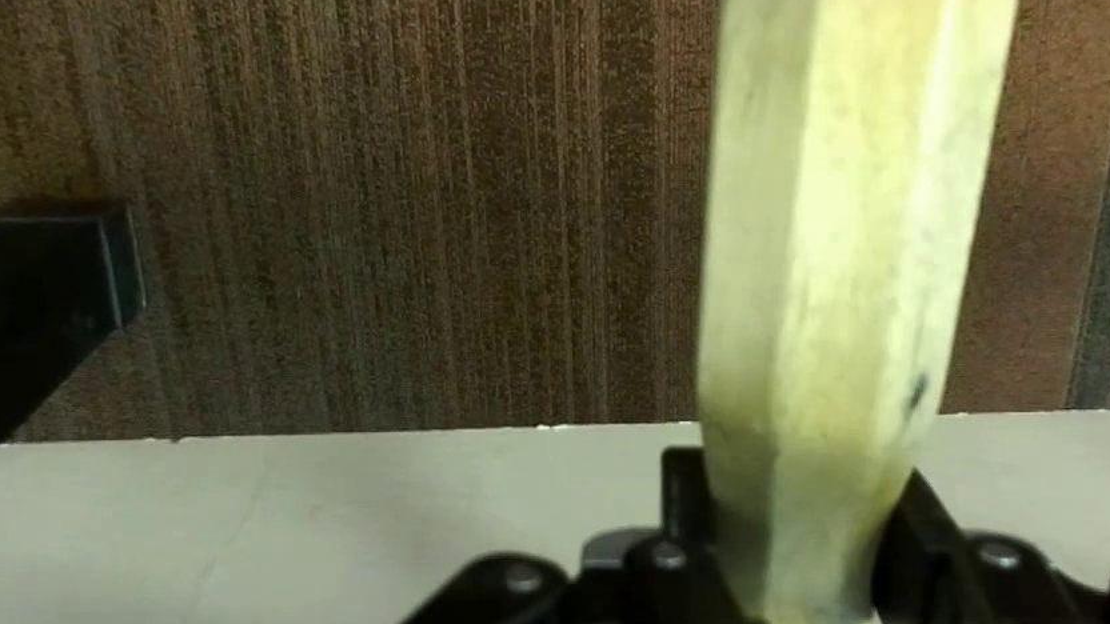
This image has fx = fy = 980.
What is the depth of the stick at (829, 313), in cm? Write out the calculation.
Actual size ≈ 3.3 cm
Endpoints: (700, 298), (954, 329)
Size in pixels = √((954 - 700)² + (329 - 298)²) = 256 px
Distance = focal length × actual size / size in pixels = 980 × 3.3 / 256 = 12.6 cm
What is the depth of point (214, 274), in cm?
96.0
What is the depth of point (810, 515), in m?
0.13
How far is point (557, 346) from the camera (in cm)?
103.4
